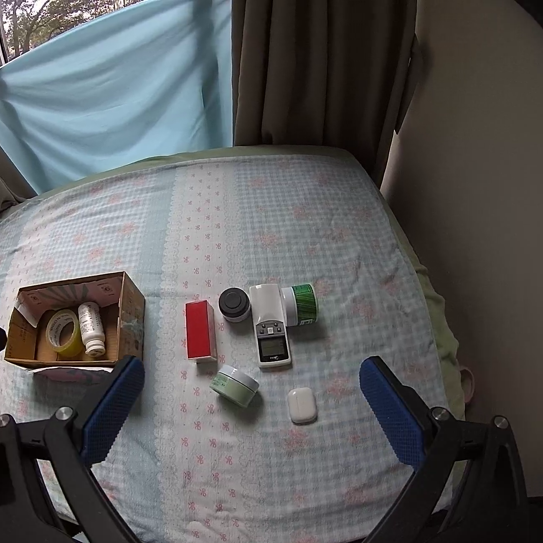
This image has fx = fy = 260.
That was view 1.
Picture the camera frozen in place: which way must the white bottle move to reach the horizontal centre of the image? Right
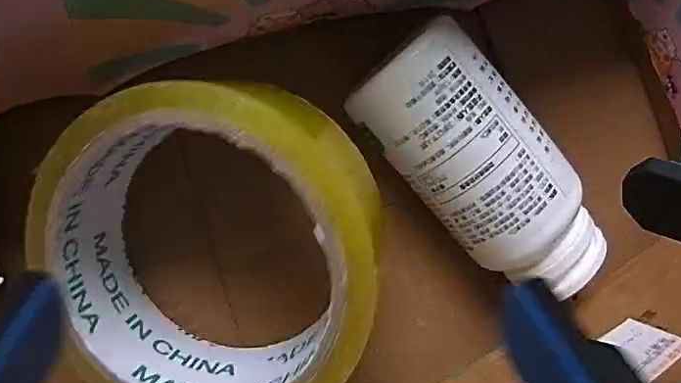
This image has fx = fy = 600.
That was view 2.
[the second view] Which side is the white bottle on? Right
